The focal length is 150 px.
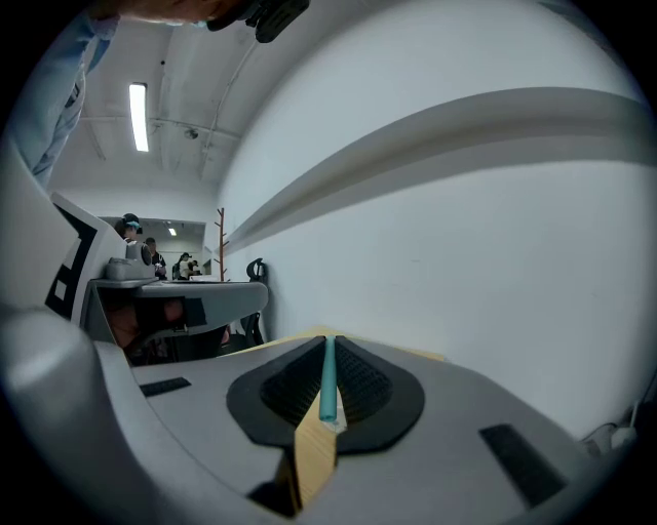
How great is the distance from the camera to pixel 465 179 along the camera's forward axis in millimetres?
365

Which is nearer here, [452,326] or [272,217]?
[452,326]

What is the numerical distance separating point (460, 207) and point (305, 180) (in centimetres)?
66.0

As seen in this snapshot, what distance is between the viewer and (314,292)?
846 mm

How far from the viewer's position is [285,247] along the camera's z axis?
1.042 metres

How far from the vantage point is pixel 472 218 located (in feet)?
1.192

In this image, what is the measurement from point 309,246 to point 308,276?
0.171m

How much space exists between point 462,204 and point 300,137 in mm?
802

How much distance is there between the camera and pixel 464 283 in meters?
0.385

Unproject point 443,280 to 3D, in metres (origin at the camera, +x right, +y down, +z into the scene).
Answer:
(0.364, 0.062, 0.429)

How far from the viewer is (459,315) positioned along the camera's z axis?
1.283 ft

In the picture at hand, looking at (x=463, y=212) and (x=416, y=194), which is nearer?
(x=463, y=212)

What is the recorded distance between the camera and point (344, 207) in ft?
2.292

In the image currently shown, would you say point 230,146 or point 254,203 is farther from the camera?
point 230,146

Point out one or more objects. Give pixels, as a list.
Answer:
- straw (330,381)

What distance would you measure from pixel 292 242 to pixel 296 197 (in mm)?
287

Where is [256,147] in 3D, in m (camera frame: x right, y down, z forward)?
(-0.690, -1.066, 1.176)

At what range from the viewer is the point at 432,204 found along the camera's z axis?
17.55 inches
